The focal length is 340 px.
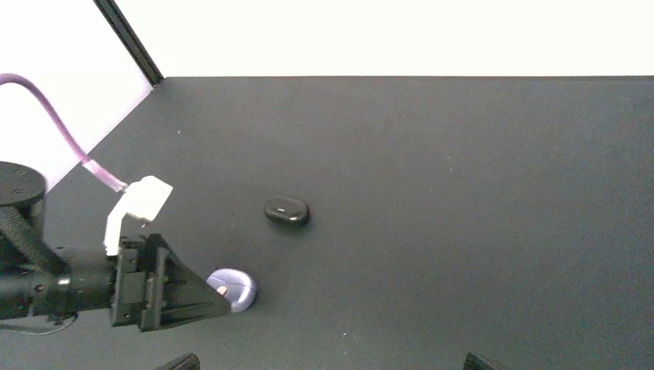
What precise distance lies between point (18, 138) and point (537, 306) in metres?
0.889

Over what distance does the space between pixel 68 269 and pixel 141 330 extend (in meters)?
0.077

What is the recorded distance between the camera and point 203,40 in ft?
2.447

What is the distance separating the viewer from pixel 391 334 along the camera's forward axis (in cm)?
33.4

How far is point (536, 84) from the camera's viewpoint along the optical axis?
53.2 centimetres

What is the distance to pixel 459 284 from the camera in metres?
0.353

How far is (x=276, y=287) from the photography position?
0.396 meters

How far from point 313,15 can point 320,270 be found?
0.468 meters

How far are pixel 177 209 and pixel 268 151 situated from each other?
0.170m

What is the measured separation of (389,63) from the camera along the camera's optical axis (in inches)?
25.08

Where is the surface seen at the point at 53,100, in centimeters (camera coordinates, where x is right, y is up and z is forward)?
(-56.4, 17.9, 69.0)

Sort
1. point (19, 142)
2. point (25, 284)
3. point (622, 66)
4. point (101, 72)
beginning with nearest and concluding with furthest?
1. point (25, 284)
2. point (622, 66)
3. point (19, 142)
4. point (101, 72)

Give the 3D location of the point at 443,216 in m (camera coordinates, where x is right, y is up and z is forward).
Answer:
(0.147, -0.038, 0.410)

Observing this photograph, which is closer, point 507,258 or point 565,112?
point 507,258

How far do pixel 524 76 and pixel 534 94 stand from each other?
54 mm

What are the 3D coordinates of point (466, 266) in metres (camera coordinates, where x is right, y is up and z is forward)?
(0.157, -0.088, 0.363)

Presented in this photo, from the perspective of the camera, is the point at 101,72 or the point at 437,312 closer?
the point at 437,312

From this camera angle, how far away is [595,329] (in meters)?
0.301

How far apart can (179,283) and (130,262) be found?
0.163 ft

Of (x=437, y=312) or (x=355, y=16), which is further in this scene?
(x=355, y=16)

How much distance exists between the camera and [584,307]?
0.314 m

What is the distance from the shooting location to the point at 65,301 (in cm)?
26.4

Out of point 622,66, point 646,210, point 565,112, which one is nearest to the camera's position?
point 646,210
